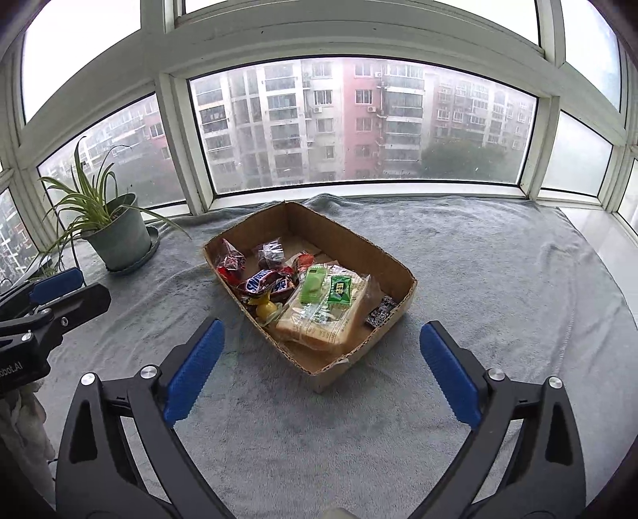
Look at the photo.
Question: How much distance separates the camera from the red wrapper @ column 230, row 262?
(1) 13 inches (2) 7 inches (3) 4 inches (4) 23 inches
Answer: 1

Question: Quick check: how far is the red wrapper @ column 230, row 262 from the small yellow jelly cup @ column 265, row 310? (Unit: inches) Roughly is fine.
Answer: 3 inches.

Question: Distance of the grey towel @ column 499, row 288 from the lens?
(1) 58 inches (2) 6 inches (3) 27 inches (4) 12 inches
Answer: 4

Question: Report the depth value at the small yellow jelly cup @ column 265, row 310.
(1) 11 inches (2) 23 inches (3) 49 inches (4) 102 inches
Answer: 1

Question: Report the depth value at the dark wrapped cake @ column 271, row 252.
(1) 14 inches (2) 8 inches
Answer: 1

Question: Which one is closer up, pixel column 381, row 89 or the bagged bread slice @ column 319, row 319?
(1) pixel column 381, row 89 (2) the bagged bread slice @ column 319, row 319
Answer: 2

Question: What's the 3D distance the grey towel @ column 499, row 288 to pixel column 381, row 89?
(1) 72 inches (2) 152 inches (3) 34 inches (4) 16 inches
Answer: 4

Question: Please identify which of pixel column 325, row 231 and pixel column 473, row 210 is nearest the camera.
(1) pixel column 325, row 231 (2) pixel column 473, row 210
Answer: 1

